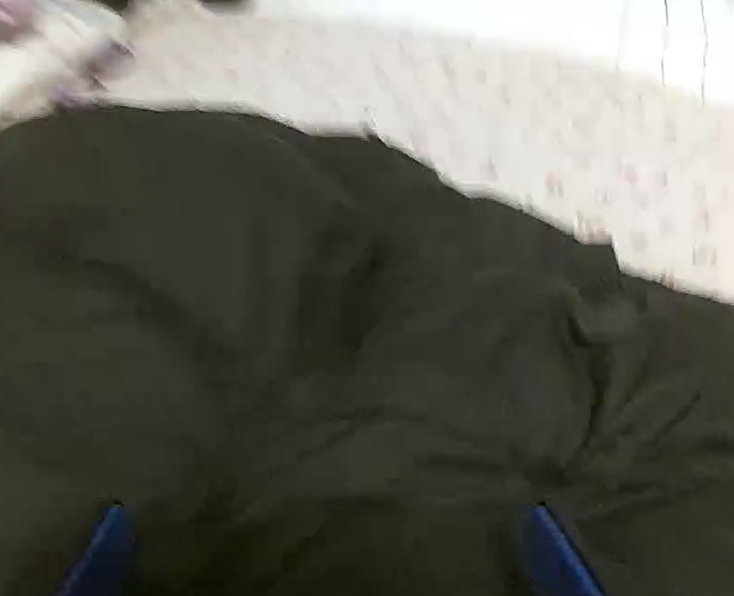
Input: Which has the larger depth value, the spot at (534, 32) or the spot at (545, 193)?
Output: spot at (534, 32)
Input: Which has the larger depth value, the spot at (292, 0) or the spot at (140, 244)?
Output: spot at (292, 0)
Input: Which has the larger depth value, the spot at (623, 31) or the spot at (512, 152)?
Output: spot at (623, 31)
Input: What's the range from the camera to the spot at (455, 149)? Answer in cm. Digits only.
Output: 39.6
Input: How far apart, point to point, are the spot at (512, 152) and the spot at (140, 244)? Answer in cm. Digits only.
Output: 29.7
